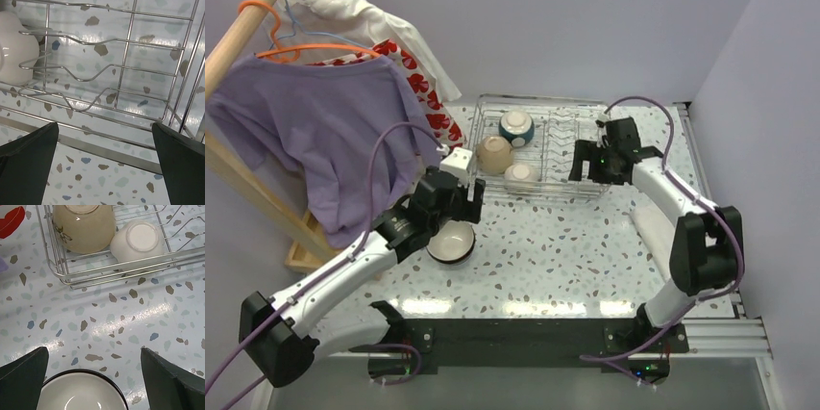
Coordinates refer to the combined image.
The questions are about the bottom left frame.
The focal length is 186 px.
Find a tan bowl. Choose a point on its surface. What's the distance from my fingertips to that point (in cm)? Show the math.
Where the fingertips would meet: at (94, 351), depth ≈ 14.8 cm
Tan bowl: at (85, 227), depth ≈ 29.3 cm
Ahead = object depth - fingertip depth = 29.3 - 14.8 = 14.5 cm
Right of the fingertips ≈ -2.2 cm
Down from the fingertips ≈ -17.3 cm
Distance = sqrt(ahead^2 + right^2 + down^2) = sqrt(14.5^2 + (-2.2)^2 + (-17.3)^2) = 22.7 cm
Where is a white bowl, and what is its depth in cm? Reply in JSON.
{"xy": [139, 241], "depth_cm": 29.9}
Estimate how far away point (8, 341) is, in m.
0.328
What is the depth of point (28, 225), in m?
0.372
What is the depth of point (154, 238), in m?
0.303
